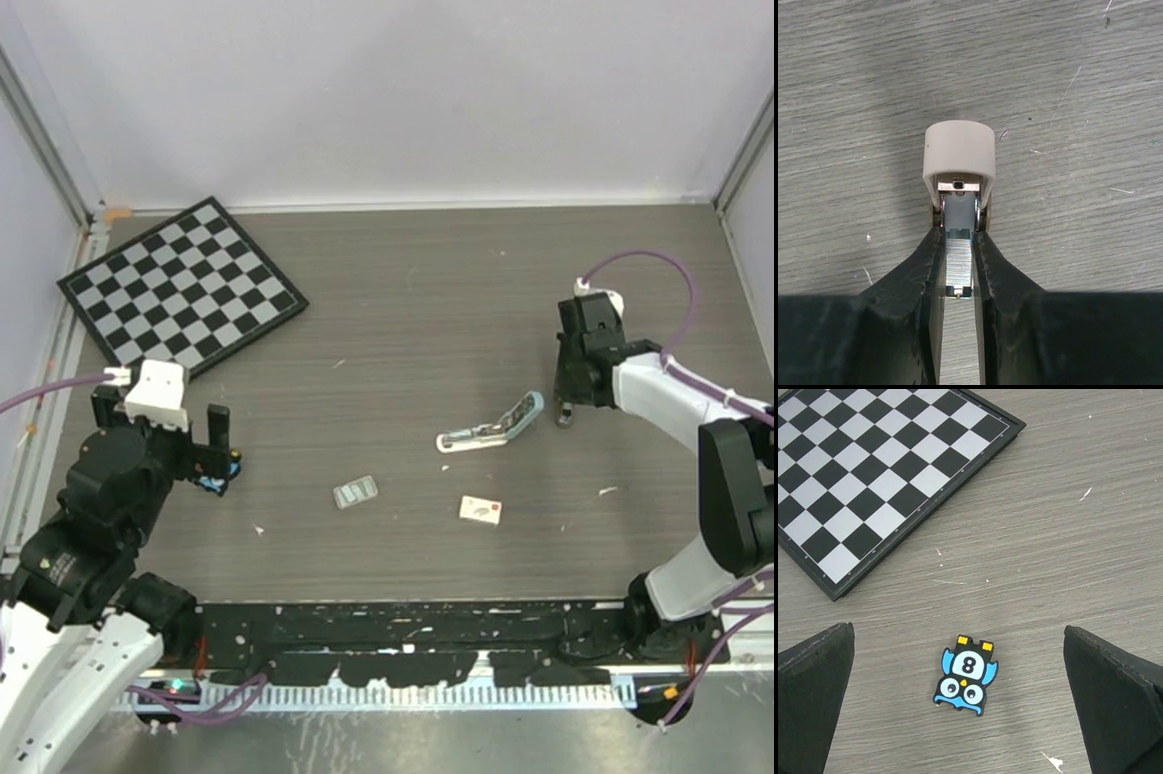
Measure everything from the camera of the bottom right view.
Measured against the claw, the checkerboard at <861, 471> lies left.
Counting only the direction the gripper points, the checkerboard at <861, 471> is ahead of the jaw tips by 30.9 cm.
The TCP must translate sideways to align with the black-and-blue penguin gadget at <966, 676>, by 0.5 cm right.
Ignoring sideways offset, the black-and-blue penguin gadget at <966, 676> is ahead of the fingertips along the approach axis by 6.9 cm.
